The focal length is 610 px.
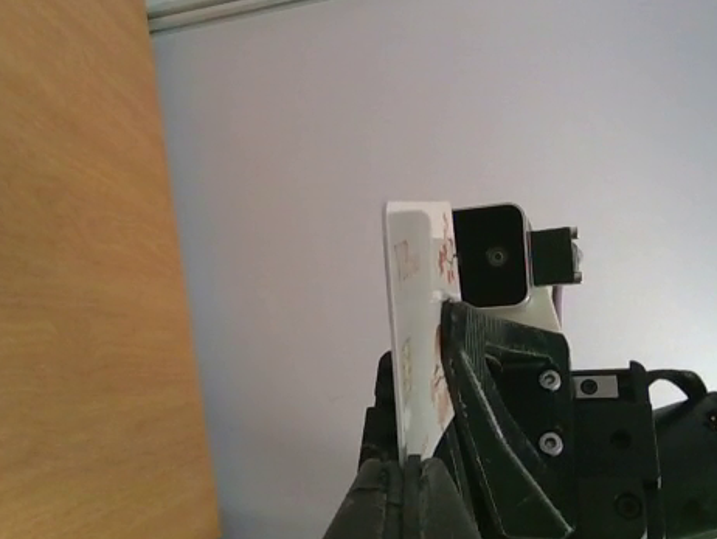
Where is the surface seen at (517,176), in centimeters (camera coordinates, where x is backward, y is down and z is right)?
(-79.0, -12.3, 21.0)

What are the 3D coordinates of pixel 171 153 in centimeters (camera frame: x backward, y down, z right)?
(-83.9, -15.7, -25.1)

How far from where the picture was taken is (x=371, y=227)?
0.798 meters

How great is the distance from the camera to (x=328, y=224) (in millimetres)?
804

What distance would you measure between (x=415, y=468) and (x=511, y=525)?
3.84 inches

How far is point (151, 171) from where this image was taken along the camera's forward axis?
0.733 m

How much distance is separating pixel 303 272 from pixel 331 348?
105 millimetres

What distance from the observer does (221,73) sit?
0.853 m

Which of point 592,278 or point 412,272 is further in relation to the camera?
point 592,278

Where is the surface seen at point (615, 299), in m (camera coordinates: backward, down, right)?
(-0.754, 0.038, 0.328)

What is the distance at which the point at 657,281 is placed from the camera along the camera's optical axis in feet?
2.467

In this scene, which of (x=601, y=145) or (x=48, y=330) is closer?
(x=48, y=330)

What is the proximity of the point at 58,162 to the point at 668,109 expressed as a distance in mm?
723

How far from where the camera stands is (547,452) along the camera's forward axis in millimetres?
176

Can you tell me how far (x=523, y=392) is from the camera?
189 mm

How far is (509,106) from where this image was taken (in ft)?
2.643

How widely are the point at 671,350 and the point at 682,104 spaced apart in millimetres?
326

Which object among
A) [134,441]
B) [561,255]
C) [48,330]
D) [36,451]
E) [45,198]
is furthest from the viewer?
[134,441]

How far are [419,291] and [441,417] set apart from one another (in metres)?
0.031

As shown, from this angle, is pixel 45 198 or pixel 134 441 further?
pixel 134 441

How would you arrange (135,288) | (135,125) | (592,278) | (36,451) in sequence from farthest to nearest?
1. (592,278)
2. (135,125)
3. (135,288)
4. (36,451)

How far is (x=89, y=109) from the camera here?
2.006ft

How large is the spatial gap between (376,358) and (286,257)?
0.176m
